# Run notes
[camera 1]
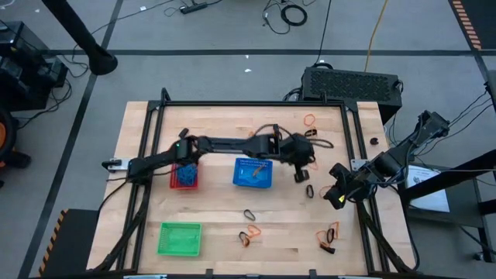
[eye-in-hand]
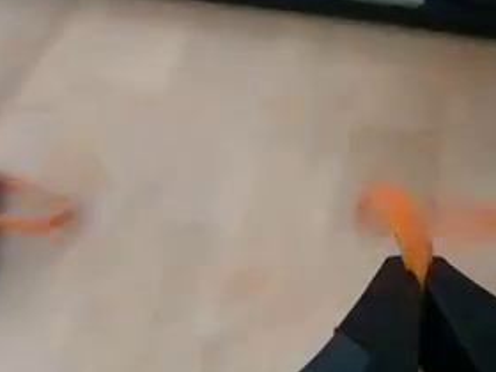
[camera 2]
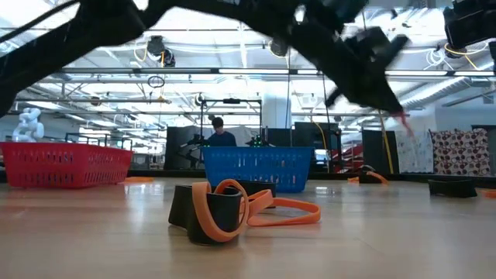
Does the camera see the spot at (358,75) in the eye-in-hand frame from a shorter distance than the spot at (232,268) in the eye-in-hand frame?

no

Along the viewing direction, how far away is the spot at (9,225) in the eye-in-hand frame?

27 centimeters

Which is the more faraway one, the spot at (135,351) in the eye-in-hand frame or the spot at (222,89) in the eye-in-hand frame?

the spot at (222,89) in the eye-in-hand frame

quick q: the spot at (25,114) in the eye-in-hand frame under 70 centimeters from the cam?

yes

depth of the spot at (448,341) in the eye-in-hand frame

7 centimeters

